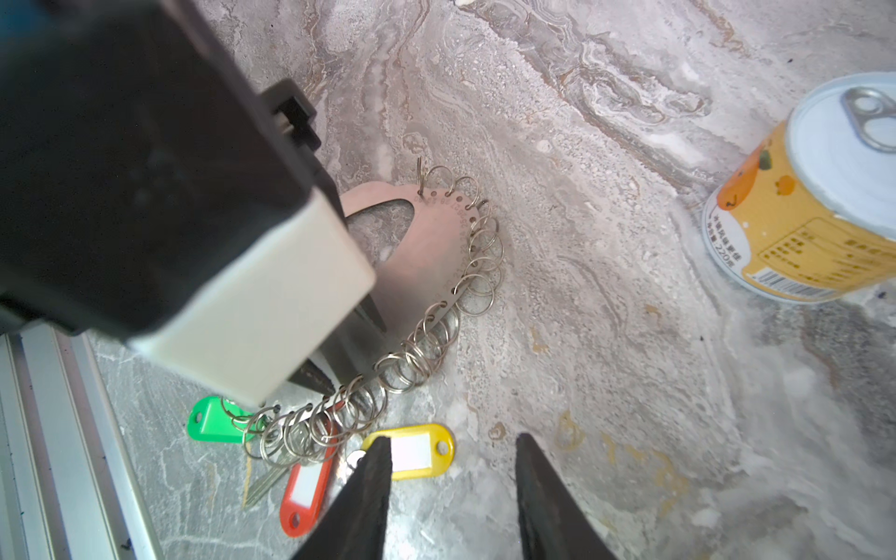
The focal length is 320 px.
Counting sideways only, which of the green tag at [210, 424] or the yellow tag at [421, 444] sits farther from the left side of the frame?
The yellow tag.
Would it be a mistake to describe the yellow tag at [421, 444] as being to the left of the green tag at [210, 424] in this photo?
Yes.
